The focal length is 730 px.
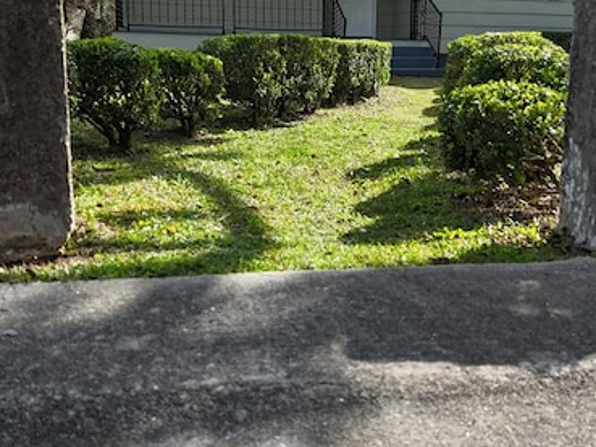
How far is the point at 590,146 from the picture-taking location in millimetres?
3744

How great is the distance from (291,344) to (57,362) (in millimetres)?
795

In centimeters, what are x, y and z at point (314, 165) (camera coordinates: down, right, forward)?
(-57, 16, 714)

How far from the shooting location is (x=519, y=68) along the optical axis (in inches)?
257

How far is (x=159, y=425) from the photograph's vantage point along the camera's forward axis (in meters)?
2.26

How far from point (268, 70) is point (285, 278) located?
19.9 feet

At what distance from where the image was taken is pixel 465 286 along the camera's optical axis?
3248 mm

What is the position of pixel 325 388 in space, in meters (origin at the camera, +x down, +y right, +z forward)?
(0.53, 0.09, 2.42)

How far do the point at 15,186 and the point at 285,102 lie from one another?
601cm

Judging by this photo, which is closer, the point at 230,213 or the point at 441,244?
the point at 441,244

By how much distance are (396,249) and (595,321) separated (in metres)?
1.48

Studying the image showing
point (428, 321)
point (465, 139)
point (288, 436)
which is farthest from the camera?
point (465, 139)

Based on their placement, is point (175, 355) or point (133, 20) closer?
point (175, 355)

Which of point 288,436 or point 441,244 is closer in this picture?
point 288,436

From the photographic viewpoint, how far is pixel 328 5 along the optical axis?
55.3 ft

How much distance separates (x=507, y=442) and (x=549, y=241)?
2169 mm

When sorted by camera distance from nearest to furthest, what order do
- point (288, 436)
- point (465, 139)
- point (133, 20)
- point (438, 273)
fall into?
point (288, 436)
point (438, 273)
point (465, 139)
point (133, 20)

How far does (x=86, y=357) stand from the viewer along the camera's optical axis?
102 inches

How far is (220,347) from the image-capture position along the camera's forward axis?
2651mm

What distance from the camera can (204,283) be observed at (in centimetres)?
329

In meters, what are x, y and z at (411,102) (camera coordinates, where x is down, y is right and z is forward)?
(-1.94, 1.81, 11.56)

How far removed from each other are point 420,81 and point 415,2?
99.9 inches

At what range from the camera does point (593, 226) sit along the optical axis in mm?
3726
